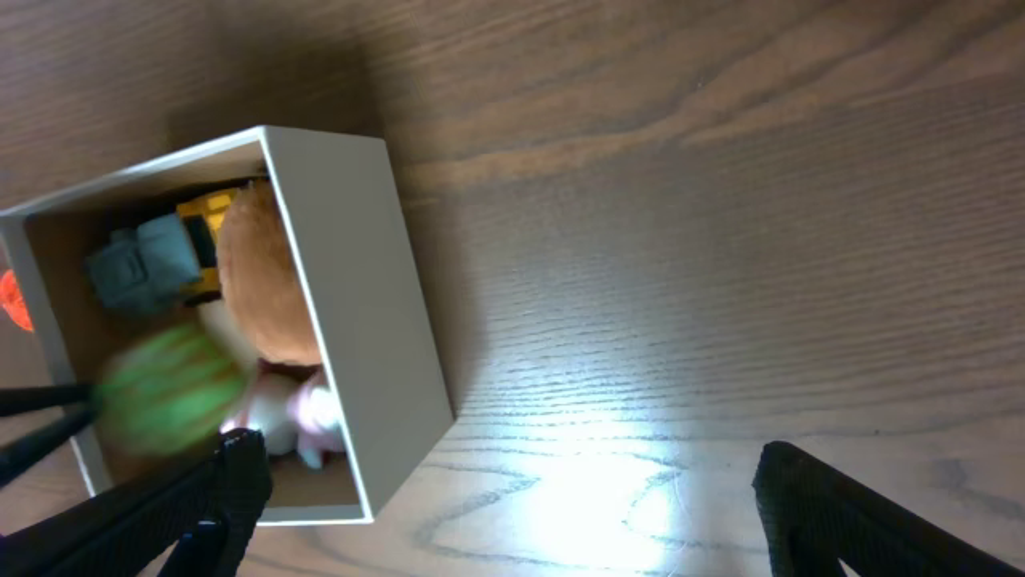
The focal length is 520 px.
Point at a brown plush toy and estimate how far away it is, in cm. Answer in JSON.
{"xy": [261, 289], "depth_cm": 25.5}
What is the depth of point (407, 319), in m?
0.308
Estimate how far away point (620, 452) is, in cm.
31.1
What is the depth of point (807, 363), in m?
0.272
